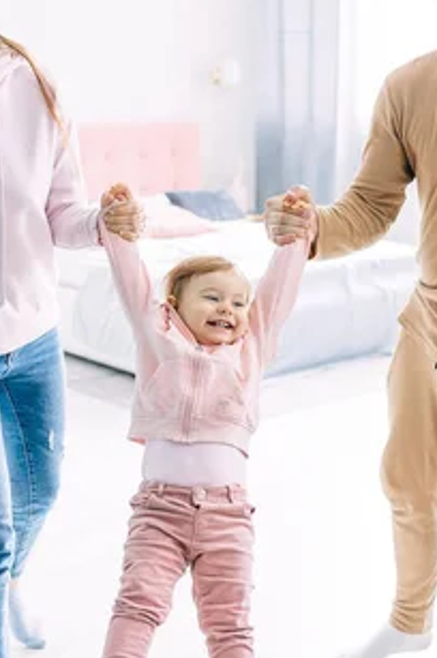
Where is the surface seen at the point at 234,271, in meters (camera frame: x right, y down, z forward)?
(0.03, -0.09, 1.96)

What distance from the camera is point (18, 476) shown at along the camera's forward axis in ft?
7.65

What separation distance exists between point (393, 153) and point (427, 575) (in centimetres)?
88

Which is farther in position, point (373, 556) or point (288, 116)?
point (288, 116)

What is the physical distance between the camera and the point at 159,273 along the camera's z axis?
16.2 feet

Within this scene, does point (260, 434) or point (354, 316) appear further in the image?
point (354, 316)

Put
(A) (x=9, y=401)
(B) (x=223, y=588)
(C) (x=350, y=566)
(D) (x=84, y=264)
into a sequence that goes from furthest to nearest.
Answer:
(D) (x=84, y=264)
(C) (x=350, y=566)
(A) (x=9, y=401)
(B) (x=223, y=588)

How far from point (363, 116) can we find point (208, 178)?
0.99 metres

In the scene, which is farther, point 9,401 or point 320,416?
point 320,416

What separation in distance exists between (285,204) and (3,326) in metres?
0.51

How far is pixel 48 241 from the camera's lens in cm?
216

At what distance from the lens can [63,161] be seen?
219 cm

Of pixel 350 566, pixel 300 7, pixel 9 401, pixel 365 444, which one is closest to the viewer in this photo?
pixel 9 401

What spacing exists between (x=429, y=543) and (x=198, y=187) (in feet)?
16.2

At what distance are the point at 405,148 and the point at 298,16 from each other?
5139 millimetres

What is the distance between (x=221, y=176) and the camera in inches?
292

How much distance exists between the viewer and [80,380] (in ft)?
16.8

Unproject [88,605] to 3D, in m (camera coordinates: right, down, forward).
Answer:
(-0.31, 0.67, 3.01)

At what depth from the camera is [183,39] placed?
702 cm

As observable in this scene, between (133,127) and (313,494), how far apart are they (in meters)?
3.43

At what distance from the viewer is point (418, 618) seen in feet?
8.60

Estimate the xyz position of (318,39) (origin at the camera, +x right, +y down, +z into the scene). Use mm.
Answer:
(581, -1687, 7142)

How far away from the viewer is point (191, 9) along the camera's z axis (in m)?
7.06
